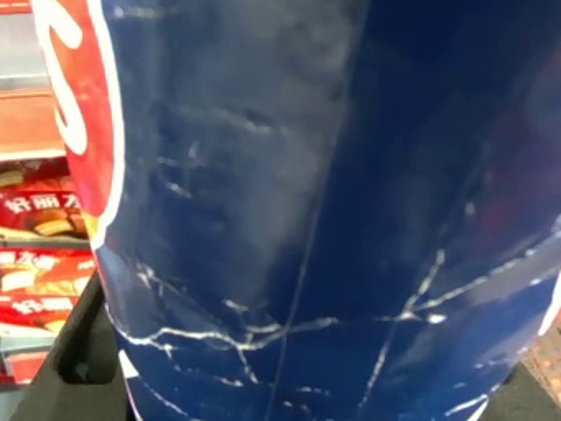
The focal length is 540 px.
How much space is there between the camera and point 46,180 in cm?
55.9

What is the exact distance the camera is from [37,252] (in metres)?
0.537

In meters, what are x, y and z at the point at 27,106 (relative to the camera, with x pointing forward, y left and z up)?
(0.294, 0.143, 0.059)

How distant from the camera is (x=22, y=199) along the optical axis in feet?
1.876

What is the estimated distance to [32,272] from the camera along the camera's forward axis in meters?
0.529

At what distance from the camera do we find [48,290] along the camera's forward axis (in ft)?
1.718

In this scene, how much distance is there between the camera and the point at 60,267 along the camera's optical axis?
53.3 cm

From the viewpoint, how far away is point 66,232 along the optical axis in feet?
2.062

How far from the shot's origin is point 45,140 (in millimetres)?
303

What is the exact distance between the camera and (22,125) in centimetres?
29.7
